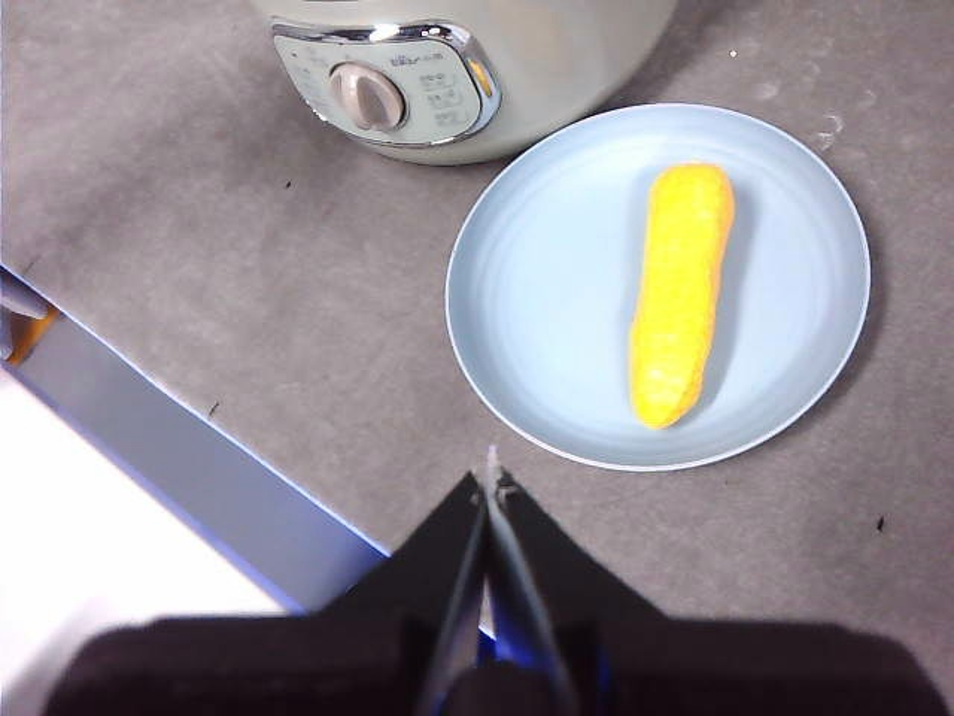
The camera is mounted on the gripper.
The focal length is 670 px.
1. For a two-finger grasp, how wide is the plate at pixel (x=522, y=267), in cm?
19.8 cm
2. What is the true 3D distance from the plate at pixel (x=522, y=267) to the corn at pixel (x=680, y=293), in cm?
9.4 cm
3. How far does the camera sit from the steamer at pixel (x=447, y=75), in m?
0.315 m
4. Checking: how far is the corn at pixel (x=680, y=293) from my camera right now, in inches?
11.9 in
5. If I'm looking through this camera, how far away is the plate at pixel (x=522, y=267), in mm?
365 mm
